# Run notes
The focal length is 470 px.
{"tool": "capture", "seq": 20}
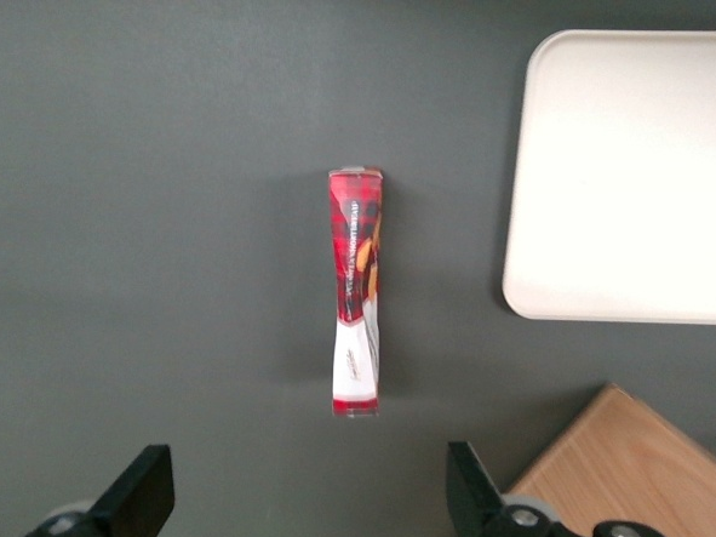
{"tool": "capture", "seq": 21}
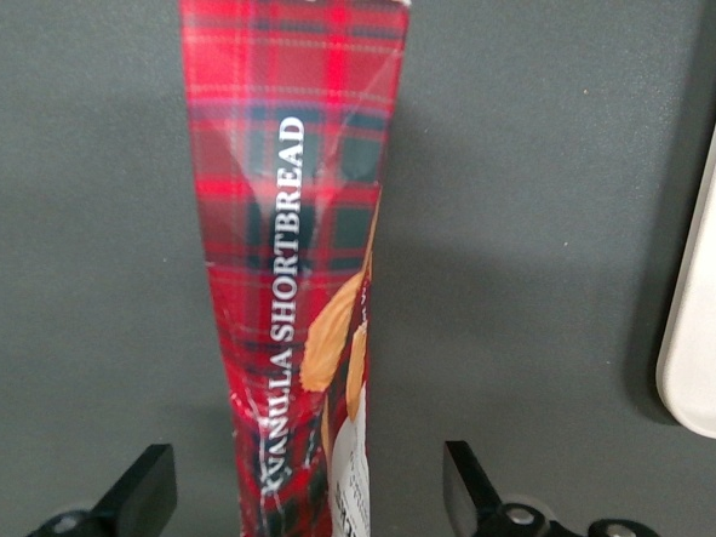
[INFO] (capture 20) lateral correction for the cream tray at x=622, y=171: right: 28.6 centimetres
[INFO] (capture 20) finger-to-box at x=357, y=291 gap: 22.6 centimetres
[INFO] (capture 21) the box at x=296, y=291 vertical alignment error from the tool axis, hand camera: up: 6.6 centimetres
